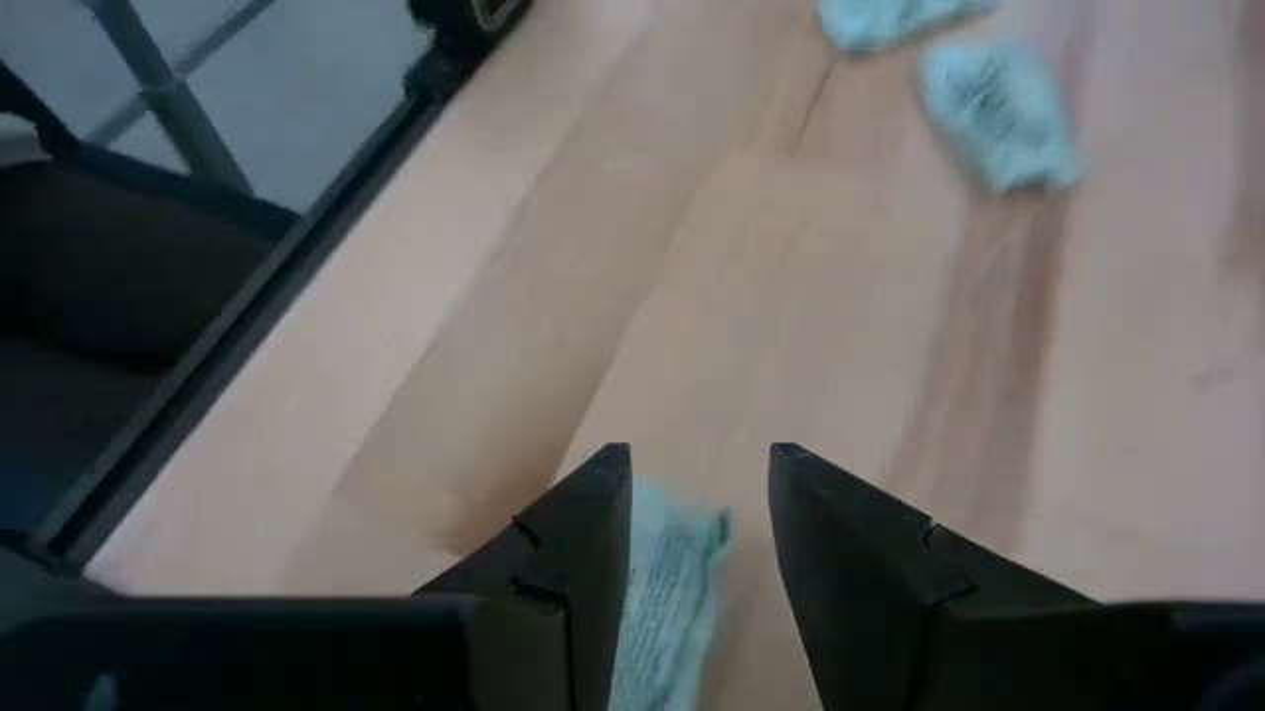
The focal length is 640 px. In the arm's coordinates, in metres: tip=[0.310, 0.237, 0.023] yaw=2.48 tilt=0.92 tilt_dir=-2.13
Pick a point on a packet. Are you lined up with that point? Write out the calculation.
Packet: pixel (669, 579)
Where the gripper would land if lowered vertically: (703, 516)
Gap right in the image: about -0.007 m
Gap up in the image: about -0.013 m
Image right, in the arm's axes = (cos(yaw), sin(yaw)) = (cos(2.48), sin(2.48)) = (-0.789, 0.614)
Image up, in the arm's axes = (-sin(yaw), cos(yaw)) = (-0.614, -0.789)
Move = gap right * image right + gap up * image up = -0.007 * (-0.789, 0.614) + (-0.013) * (-0.614, -0.789) = (0.014, 0.006) m
New position = tip + move = (0.310, 0.237) + (0.014, 0.006) = (0.324, 0.243) m
Distance to move = sqrt(0.014^2 + 0.006^2) = 0.015 m
Lined up (within 0.02 m)? 0.015 < 0.02, so yes
